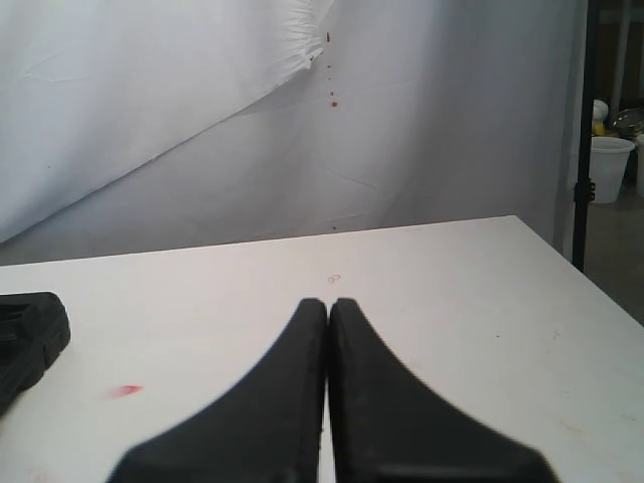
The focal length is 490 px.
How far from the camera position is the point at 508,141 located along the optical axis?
1076mm

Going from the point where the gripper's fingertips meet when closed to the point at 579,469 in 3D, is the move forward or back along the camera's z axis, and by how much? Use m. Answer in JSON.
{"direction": "forward", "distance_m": 0.223}

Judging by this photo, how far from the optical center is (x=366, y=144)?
1046 millimetres

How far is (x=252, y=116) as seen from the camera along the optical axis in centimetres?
99.9

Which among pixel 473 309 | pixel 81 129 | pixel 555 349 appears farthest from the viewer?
pixel 81 129

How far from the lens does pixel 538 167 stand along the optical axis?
1.107m

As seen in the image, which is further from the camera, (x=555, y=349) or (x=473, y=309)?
(x=473, y=309)

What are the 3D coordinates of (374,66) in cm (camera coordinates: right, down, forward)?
(10.8, -31.1, 99.3)

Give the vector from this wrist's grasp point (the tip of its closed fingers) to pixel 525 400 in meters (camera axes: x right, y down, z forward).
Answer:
(0.165, 0.111, 0.286)

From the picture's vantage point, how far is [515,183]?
111.4 centimetres

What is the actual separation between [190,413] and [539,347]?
1.050ft

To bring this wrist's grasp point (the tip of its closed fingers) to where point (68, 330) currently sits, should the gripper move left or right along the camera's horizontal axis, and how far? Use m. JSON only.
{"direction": "left", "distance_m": 0.263}

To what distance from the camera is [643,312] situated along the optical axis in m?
1.709

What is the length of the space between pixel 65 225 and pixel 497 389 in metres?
0.935

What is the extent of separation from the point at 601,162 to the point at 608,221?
0.353m

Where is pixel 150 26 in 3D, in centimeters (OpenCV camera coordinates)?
(-31.0, -35.7, 91.1)

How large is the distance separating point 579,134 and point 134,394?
102.0 cm

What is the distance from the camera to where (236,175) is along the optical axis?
104.1cm

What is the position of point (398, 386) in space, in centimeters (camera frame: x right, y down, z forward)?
(1.2, 2.5, 7.7)

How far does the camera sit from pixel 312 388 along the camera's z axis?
0.076m

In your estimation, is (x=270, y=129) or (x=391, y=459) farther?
(x=270, y=129)

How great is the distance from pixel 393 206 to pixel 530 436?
29.60 inches

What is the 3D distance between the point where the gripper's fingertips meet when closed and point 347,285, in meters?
0.485

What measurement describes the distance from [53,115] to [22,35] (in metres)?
0.146

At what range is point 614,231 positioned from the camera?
230.1 cm

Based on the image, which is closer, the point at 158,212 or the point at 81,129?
the point at 81,129

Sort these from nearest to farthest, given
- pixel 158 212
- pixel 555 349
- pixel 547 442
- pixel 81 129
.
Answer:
pixel 547 442
pixel 555 349
pixel 81 129
pixel 158 212
